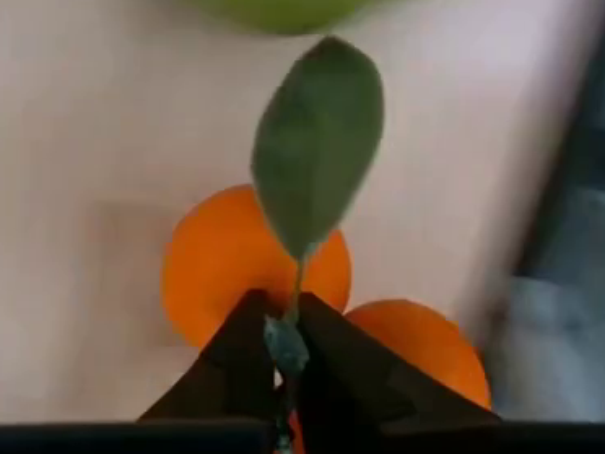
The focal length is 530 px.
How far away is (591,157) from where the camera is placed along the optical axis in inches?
7.91

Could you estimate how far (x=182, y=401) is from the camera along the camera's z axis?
0.061 metres

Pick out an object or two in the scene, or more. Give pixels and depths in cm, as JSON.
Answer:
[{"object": "leaf", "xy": [317, 135], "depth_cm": 9.7}]

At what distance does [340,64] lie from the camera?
102 millimetres

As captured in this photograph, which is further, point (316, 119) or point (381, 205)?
point (381, 205)

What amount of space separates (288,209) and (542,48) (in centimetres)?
12.9

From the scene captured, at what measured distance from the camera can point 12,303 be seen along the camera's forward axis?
0.119m

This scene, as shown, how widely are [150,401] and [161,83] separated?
0.283ft

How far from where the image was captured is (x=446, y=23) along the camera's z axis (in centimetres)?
16.1

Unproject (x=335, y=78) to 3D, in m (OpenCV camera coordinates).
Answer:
(0.006, -0.028, 0.101)

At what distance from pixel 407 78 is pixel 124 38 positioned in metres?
0.082

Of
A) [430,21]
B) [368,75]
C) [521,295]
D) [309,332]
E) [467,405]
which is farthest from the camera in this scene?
[521,295]

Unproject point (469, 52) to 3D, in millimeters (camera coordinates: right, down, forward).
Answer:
(50, -53, 168)

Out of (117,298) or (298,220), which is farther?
(117,298)

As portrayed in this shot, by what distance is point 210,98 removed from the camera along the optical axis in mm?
131

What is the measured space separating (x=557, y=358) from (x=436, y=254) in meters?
0.057

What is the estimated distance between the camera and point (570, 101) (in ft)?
0.643

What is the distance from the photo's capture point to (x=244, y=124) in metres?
0.137
